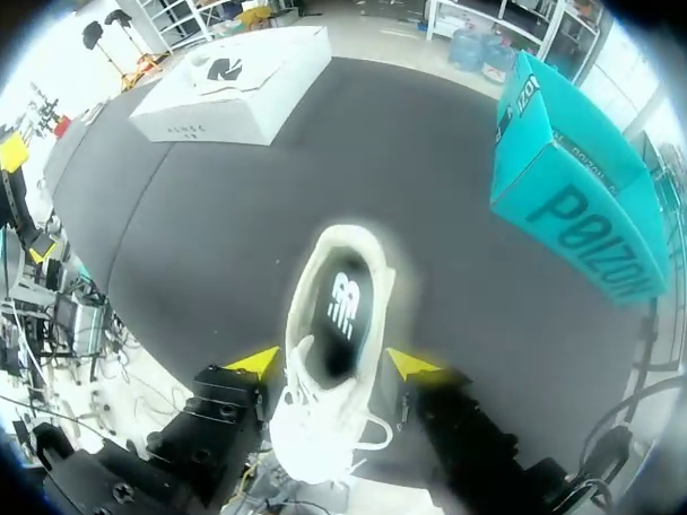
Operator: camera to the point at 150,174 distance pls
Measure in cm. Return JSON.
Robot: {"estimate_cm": 36.4}
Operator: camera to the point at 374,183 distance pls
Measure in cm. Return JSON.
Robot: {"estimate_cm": 30.7}
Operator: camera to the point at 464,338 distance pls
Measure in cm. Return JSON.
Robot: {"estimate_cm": 24.9}
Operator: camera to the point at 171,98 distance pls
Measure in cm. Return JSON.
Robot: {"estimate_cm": 37.3}
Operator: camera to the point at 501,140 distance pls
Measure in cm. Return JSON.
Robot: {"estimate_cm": 28.5}
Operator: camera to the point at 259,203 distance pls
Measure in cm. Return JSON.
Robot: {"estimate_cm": 31.4}
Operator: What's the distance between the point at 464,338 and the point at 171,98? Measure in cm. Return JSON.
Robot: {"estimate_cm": 76.2}
